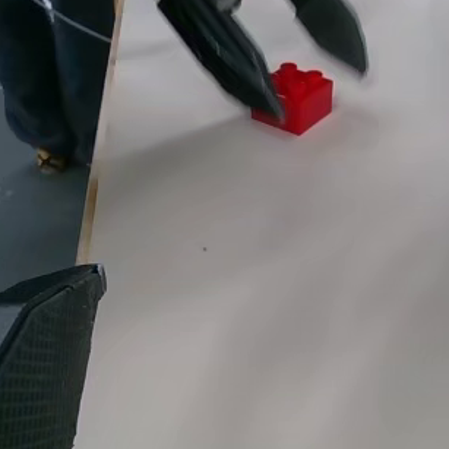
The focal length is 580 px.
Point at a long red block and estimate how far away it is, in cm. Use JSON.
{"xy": [306, 92], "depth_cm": 28.4}
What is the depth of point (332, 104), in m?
0.32
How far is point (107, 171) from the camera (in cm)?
26.5
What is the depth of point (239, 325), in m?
0.20
